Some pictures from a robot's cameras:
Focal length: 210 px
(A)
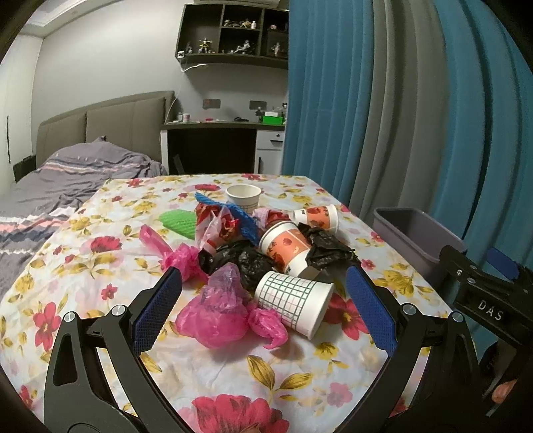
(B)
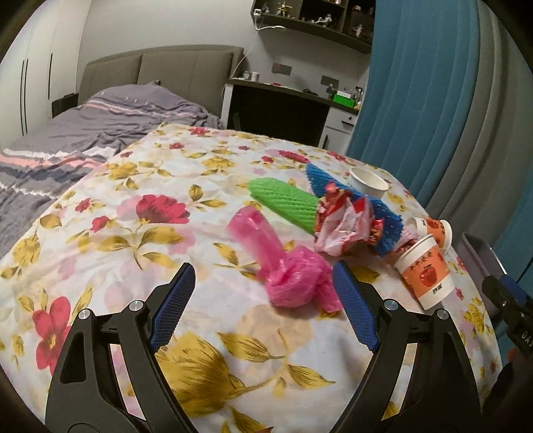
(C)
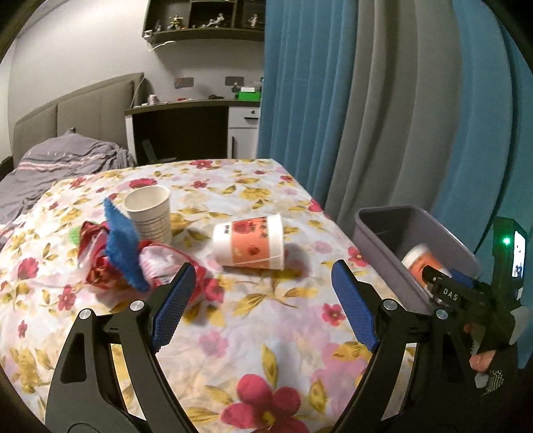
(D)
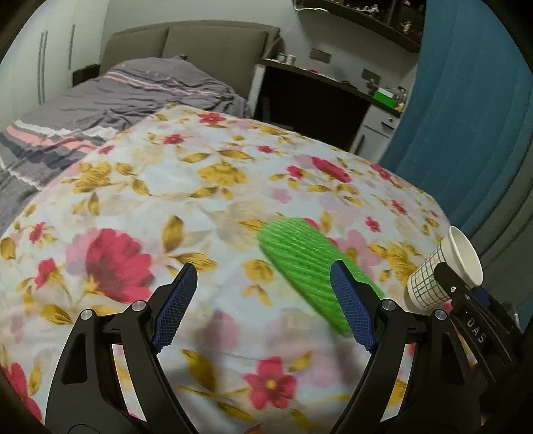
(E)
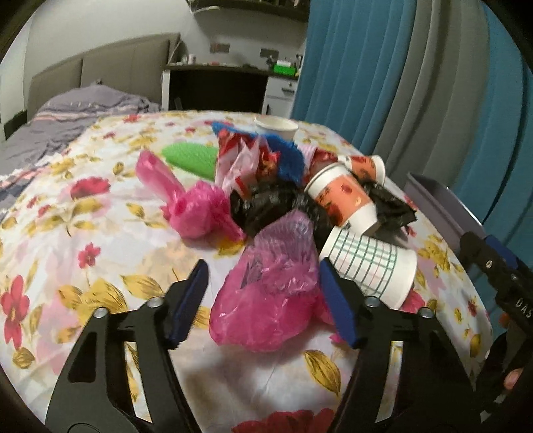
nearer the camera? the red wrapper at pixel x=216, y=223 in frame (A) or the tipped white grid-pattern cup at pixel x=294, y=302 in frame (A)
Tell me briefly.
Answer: the tipped white grid-pattern cup
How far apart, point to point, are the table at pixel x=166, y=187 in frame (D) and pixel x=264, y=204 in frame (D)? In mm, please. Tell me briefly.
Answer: Around 120 millimeters.
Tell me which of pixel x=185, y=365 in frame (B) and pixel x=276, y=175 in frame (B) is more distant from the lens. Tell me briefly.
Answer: Pixel x=276, y=175 in frame (B) is more distant.
